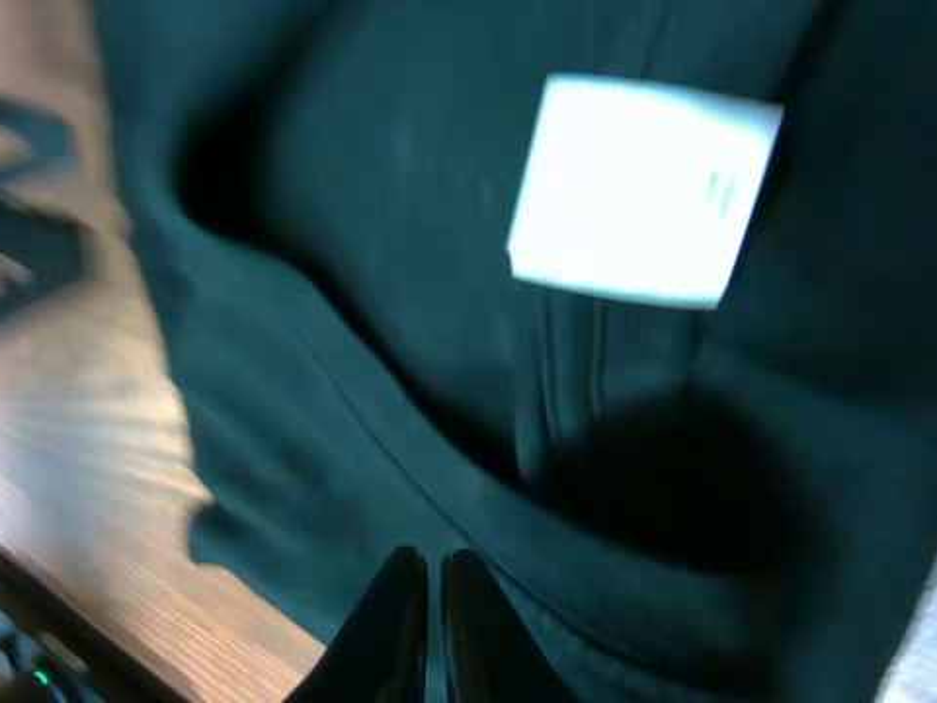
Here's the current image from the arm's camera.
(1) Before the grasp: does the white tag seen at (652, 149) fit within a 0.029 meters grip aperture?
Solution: No
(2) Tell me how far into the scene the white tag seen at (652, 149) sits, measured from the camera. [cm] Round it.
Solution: 13 centimeters
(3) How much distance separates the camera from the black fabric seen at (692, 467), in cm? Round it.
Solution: 15 centimeters
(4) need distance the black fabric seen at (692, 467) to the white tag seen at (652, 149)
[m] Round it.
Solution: 0.07 meters
